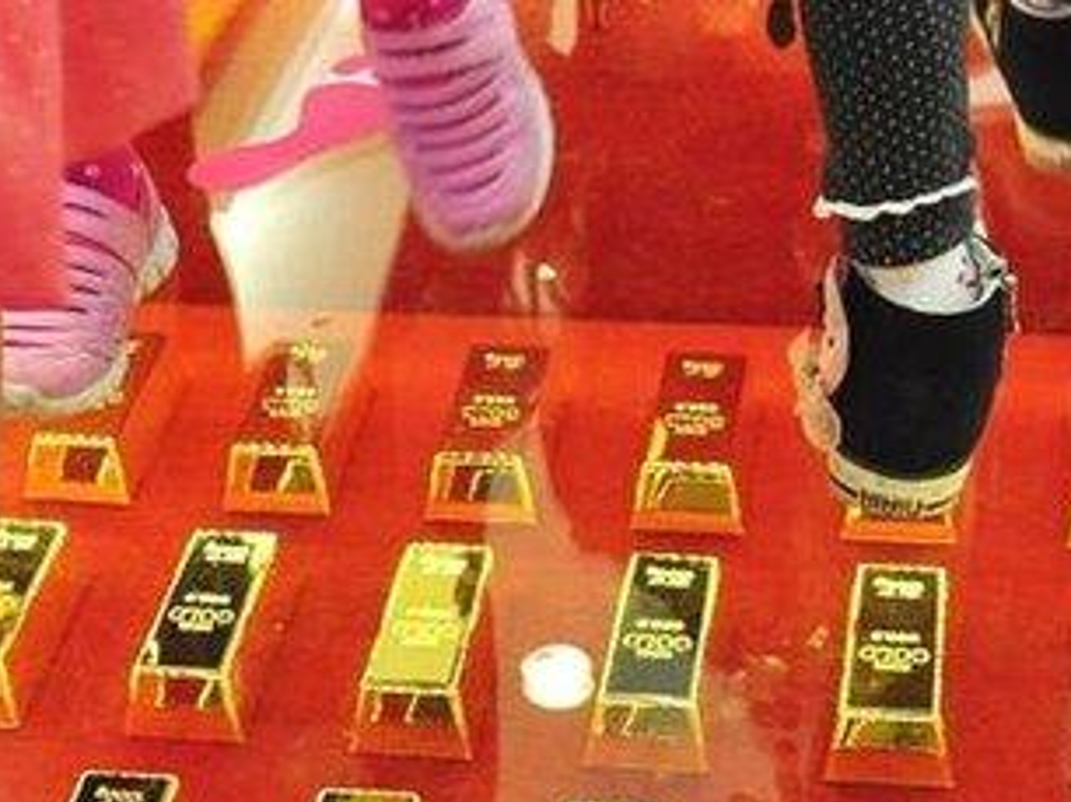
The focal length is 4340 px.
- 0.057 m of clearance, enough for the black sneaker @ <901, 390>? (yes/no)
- no
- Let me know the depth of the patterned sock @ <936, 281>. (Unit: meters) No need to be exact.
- 1.8 m
